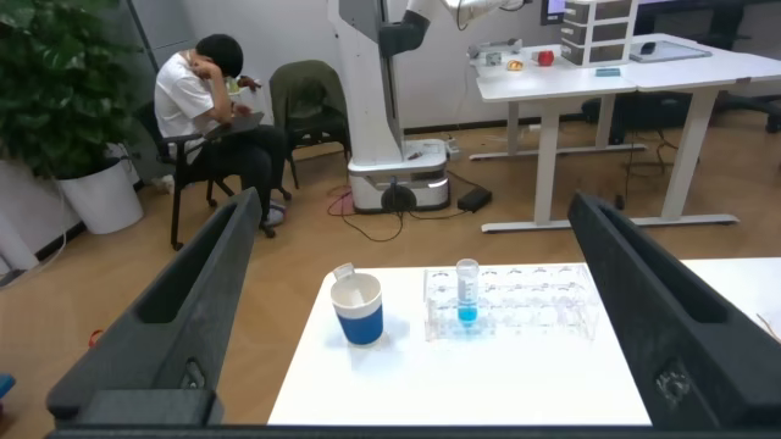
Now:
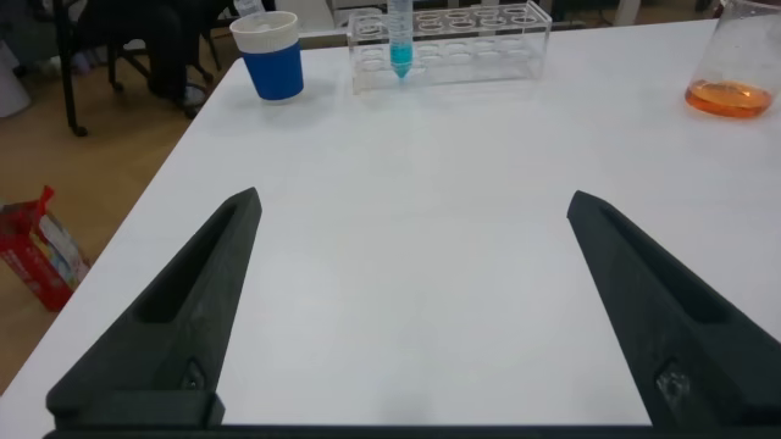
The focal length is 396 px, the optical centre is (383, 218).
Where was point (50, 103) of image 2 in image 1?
[158, 216]
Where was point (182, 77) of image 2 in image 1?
[267, 202]
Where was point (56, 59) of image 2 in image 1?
[168, 178]
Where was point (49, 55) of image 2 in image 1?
[163, 174]
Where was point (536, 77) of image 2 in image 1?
[588, 333]
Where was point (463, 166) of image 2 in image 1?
out of view
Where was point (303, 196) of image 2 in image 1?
out of view
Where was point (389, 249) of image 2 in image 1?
out of view
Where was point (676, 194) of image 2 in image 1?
out of view
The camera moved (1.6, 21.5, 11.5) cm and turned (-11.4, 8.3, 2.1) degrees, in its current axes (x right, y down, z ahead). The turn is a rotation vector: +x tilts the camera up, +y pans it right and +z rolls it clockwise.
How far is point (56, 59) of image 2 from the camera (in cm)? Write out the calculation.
Match in image 1: (168, 178)
Lens distortion: small
Without the rotation = (168, 178) rotated by (11.4, -8.3, -2.1) degrees = (72, 98)
Parallax in y = 98 - 59 = 39 px
Pixels from centre = 98 - 218 = -120 px
Depth = (focal length * move down - pixels from centre * move ahead) / parallax = (396 * 21.5 - (-120) * 11.5) / 39 = (8514 - (-1380)) / 39 = 9894 / 39 = 253.7 cm
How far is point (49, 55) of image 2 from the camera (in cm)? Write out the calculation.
Match in image 1: (163, 174)
Lens distortion: small
Without the rotation = (163, 174) rotated by (11.4, -8.3, -2.1) degrees = (65, 93)
Parallax in y = 93 - 55 = 38 px
Pixels from centre = 93 - 218 = -125 px
Depth = (focal length * move down - pixels from centre * move ahead) / parallax = (396 * 21.5 - (-125) * 11.5) / 38 = (8514 - (-1437.5)) / 38 = 9951.5 / 38 = 261.9 cm
